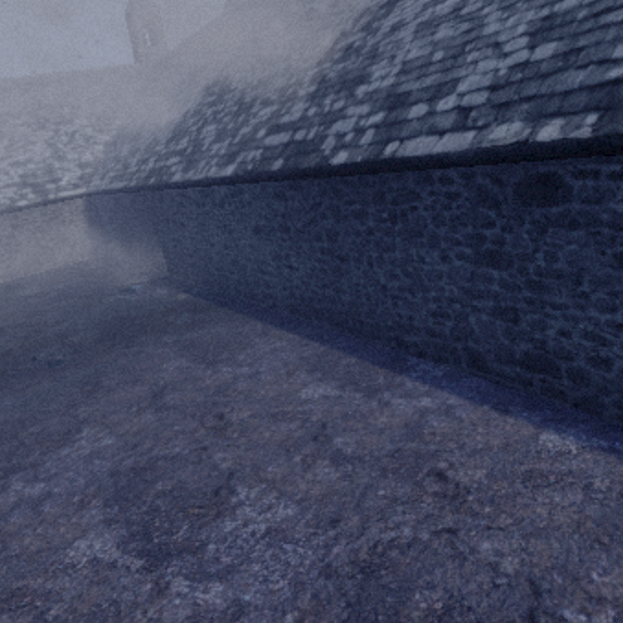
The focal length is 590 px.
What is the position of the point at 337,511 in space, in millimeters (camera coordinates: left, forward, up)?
(-248, 5697, -1790)

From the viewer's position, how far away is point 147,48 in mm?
31514

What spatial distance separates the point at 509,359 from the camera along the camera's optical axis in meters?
7.03

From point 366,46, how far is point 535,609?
28.8ft

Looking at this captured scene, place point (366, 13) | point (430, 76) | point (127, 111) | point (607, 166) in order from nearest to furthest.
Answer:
point (607, 166) → point (430, 76) → point (366, 13) → point (127, 111)

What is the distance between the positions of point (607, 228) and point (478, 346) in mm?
2469

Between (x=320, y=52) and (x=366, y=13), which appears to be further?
(x=320, y=52)

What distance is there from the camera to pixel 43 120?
27467mm

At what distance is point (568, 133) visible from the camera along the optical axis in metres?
5.19

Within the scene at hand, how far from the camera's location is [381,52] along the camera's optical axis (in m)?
9.25

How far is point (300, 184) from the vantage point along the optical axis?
9.86 metres

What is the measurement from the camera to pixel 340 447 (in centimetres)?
675

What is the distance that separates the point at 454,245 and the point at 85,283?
16059 mm

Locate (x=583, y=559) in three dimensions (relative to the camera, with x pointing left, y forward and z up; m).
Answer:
(-2.01, 4.55, -1.78)

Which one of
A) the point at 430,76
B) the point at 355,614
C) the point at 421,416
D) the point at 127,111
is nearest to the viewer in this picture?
the point at 355,614

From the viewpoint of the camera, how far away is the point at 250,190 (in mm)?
11566

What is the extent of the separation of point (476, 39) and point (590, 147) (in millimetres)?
3055

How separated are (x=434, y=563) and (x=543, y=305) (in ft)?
9.60

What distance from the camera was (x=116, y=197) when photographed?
21386mm

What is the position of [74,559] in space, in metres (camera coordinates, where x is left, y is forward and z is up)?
(2.20, 5.88, -2.25)

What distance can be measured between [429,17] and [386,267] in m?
3.95

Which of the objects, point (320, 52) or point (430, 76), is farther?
point (320, 52)
